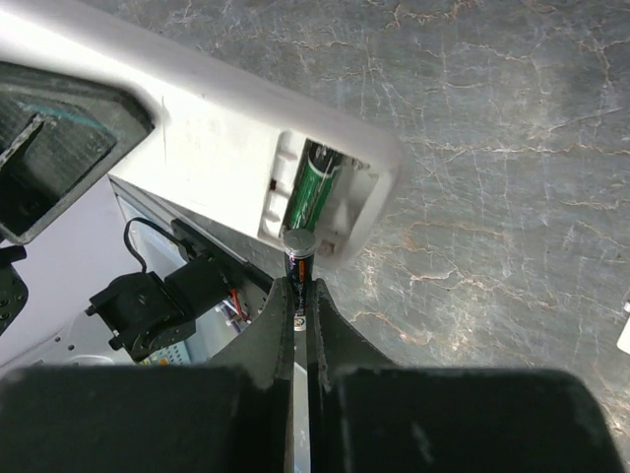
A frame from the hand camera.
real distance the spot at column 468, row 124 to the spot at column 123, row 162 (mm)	161
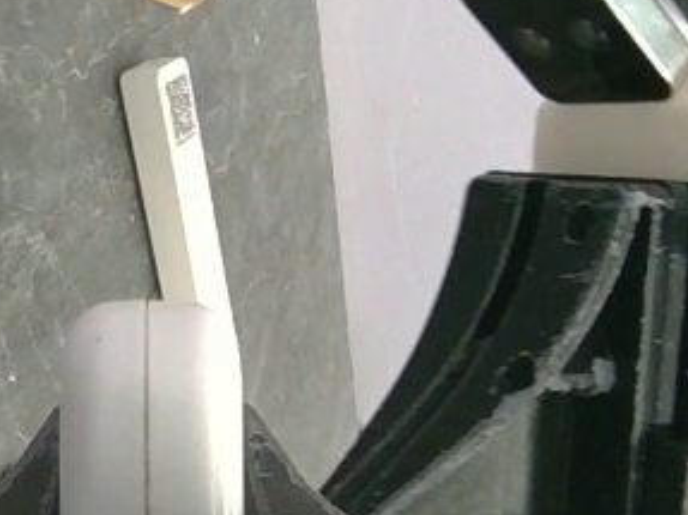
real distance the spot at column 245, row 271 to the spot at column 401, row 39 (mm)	277
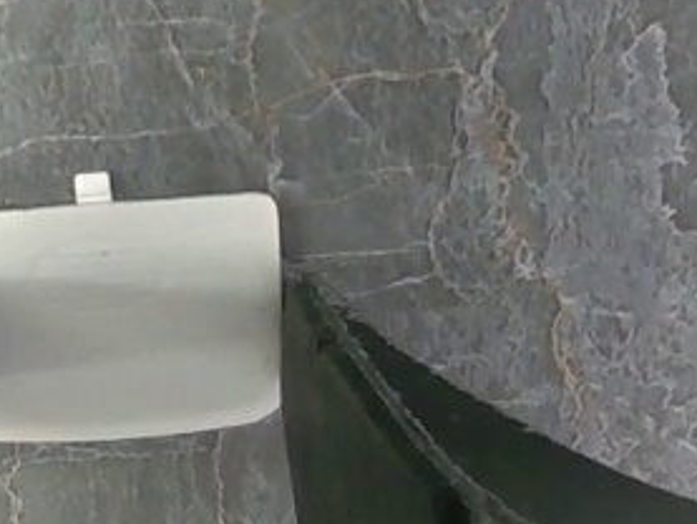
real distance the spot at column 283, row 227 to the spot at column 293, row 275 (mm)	7
